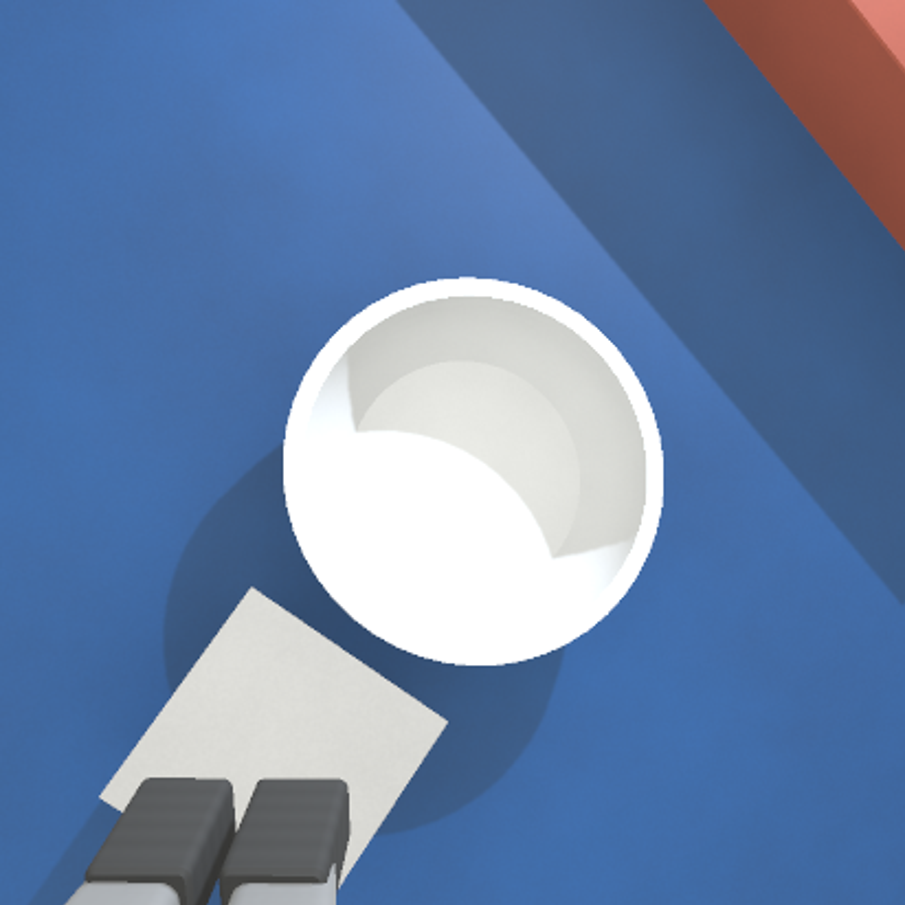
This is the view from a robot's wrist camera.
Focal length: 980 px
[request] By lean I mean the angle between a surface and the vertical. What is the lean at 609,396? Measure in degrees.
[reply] 30°
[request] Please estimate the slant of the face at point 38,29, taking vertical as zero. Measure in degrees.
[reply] 90°
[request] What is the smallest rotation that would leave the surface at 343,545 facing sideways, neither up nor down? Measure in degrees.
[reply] 38°
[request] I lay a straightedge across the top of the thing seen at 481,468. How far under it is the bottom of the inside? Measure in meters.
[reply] 0.014m
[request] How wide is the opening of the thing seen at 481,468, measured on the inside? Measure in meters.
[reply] 0.073m
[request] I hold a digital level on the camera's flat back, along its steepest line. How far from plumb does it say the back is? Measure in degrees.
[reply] 75°
